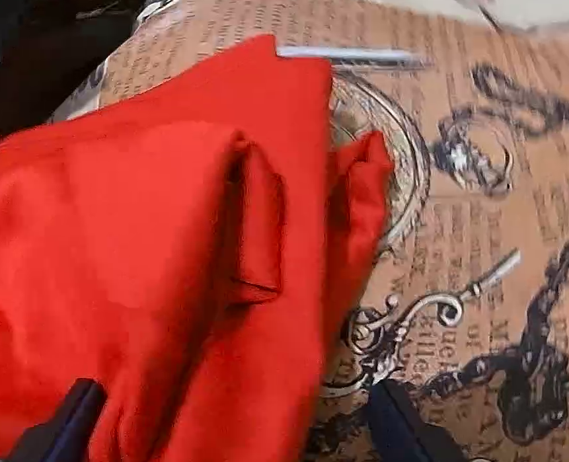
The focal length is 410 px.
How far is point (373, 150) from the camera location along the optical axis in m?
0.180

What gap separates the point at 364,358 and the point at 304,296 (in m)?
0.035

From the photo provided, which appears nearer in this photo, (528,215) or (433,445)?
(433,445)

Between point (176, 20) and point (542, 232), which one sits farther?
point (176, 20)

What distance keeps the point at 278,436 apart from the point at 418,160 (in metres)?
0.149

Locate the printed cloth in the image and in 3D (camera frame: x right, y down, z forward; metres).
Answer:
(542,275), at (0.089, 0.012, 0.119)

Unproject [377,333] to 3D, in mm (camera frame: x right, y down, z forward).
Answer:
(33, 35, 139)

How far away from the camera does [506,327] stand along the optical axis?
115 mm

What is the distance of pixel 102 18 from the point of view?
270mm

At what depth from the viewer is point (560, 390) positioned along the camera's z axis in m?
0.090

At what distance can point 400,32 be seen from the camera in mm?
236

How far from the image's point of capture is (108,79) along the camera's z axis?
265 mm

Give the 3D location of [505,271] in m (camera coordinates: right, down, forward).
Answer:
(0.080, 0.012, 0.131)

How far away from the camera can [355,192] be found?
0.555 feet

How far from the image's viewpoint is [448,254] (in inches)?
6.01

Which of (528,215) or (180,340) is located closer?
(180,340)

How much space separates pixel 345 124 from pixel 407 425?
0.160m

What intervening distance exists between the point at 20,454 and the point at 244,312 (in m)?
0.073
